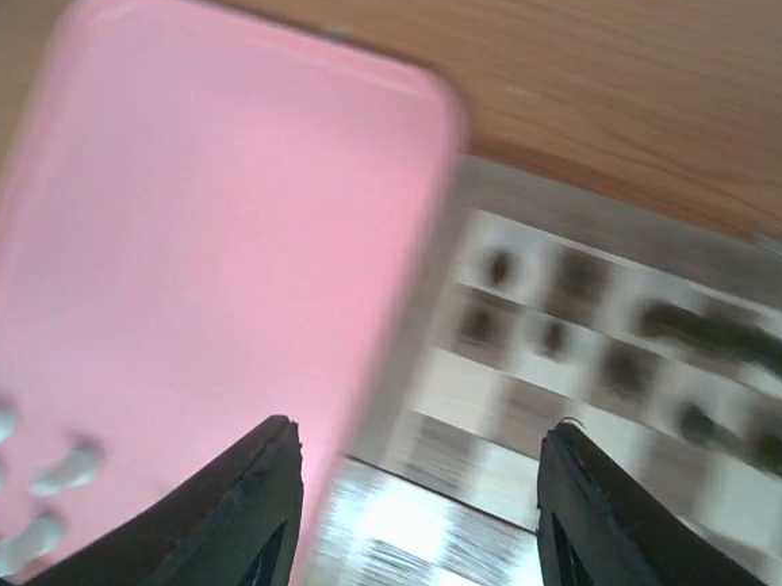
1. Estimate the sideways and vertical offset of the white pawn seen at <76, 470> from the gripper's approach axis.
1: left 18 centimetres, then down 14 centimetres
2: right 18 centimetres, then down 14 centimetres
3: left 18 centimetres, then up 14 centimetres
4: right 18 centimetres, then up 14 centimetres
1: left 18 centimetres, then down 14 centimetres
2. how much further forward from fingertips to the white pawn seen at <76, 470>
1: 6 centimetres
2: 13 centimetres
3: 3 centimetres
2: 13 centimetres
